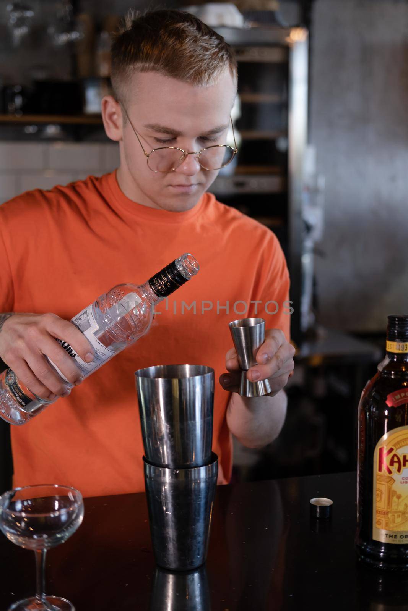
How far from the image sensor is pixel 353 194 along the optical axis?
11.9ft

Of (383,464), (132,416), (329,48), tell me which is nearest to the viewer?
(383,464)

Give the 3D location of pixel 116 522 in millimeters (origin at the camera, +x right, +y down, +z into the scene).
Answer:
(-132, 328, 971)

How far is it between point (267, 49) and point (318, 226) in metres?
0.88

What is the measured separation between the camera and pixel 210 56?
117 cm

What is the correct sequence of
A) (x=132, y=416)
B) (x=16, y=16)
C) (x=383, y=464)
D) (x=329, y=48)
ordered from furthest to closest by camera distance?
1. (x=329, y=48)
2. (x=16, y=16)
3. (x=132, y=416)
4. (x=383, y=464)

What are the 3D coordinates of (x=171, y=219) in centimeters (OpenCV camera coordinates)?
(-7, -18, 136)

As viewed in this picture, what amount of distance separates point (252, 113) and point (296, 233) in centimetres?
62

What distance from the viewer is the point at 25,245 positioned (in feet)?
4.28

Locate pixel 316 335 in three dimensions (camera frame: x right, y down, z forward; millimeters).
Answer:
(551, 149, 3156)

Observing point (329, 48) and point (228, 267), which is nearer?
point (228, 267)

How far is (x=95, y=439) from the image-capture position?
4.17ft

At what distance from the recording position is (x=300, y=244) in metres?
3.09

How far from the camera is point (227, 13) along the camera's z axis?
2.88 m

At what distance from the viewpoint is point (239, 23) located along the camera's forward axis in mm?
2918

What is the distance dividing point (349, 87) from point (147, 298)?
2.84 metres

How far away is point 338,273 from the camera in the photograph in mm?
3660

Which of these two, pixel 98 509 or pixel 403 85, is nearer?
pixel 98 509

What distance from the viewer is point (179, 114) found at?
1.13 meters

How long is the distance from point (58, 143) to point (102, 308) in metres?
2.31

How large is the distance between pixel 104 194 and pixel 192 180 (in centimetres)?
28

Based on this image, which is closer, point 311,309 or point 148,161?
point 148,161

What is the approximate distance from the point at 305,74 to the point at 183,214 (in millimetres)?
1935
